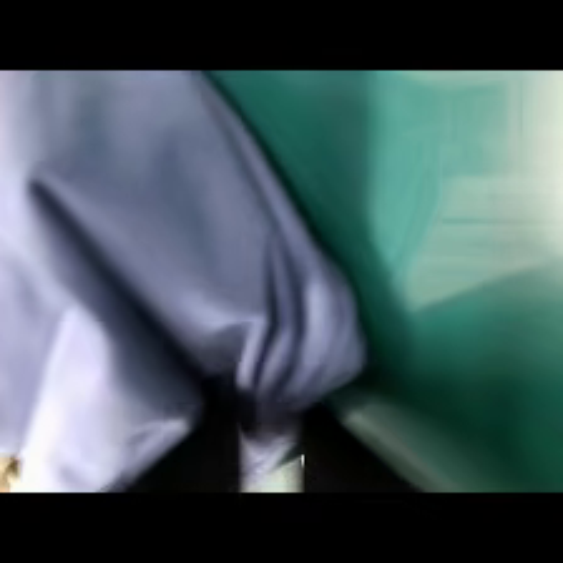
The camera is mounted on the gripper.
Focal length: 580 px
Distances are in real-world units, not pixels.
Input: need distance the spot at (182, 461) to the spot at (199, 451)
Output: ~0.5 cm
Input: From this vantage point, how far off is the spot at (247, 398)?
Output: ~13.6 cm
Input: How far off is the spot at (199, 451) from whoever took this picture?
Output: ~11.8 cm
Input: Quick one: depth of the spot at (245, 398)?
Output: ~13.6 cm
Input: Relative to the camera, is the spot at (307, 408) farther off than the spot at (224, 471)? Yes or no?
Output: Yes
